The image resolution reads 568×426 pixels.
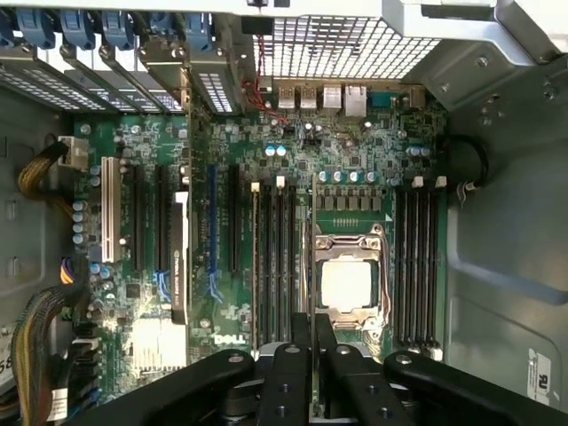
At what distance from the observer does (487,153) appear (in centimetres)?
25.3

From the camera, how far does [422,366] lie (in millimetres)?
97

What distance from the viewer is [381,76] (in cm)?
26.1

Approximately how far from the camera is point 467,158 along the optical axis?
0.28 m

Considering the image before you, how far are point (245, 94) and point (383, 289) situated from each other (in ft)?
0.66

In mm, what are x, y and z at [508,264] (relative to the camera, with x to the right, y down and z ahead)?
(151, 32, 232)

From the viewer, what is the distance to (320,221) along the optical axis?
303mm

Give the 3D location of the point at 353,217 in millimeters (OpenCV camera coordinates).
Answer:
(61, 1, 305)

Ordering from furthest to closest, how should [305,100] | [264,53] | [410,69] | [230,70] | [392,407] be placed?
[305,100] → [410,69] → [264,53] → [230,70] → [392,407]

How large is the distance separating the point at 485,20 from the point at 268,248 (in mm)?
211

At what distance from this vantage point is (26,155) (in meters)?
0.25

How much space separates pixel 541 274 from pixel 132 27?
0.868 feet

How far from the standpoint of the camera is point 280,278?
30.1 centimetres

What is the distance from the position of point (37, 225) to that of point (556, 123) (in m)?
0.34

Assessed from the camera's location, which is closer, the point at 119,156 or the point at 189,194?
the point at 189,194

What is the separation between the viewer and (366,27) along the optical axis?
0.18 meters

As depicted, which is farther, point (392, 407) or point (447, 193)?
point (447, 193)

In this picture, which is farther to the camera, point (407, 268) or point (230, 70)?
point (407, 268)

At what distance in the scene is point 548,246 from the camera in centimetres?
19.4

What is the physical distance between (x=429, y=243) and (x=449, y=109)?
114mm

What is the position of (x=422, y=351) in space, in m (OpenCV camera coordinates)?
(0.119, 0.115, 0.298)

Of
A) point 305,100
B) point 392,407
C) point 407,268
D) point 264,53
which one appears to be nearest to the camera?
point 392,407

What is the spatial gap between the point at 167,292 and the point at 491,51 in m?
0.28
